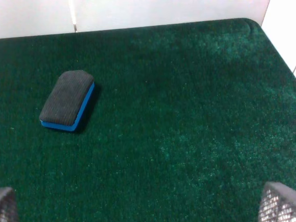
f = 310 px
Query: Estimate the camera's range to the eraser located at x=66, y=101.
a: 1.413 m
b: 0.484 m
c: 0.827 m
Result: b
Query: Measure the width of the eraser located at x=66, y=101 from the image.
a: 0.020 m
b: 0.098 m
c: 0.058 m
d: 0.034 m
Result: c
